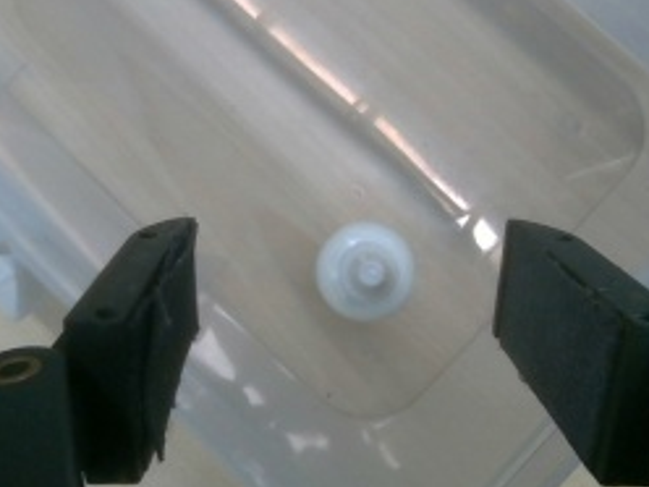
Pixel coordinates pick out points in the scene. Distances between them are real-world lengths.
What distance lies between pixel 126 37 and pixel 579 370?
0.717ft

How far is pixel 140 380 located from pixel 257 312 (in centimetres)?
15.7

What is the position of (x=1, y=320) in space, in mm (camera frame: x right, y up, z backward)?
(-134, -32, -229)

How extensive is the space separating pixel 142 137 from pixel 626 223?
198mm

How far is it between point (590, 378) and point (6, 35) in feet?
0.835

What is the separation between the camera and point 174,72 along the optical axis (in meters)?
0.232

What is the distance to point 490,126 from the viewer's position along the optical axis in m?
0.231

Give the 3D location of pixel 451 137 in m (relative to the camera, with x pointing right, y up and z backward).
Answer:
(0.051, 0.043, -0.231)

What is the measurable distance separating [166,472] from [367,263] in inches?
4.57

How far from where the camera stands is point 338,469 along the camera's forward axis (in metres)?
0.228

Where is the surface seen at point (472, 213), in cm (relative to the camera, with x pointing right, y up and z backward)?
(5.8, 1.2, -23.0)

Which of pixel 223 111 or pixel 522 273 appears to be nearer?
pixel 522 273

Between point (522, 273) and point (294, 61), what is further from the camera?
point (294, 61)

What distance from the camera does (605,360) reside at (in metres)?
0.075

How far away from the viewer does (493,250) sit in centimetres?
23.0

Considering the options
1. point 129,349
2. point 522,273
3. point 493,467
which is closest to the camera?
point 129,349

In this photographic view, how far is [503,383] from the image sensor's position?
0.749 feet

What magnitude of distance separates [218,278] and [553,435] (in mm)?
145

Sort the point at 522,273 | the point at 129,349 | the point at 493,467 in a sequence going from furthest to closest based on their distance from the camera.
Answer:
the point at 493,467
the point at 522,273
the point at 129,349

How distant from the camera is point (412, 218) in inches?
9.05

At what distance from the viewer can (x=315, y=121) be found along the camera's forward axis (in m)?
0.231

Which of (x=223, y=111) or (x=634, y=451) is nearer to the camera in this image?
(x=634, y=451)

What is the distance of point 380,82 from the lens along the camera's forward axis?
0.231 metres
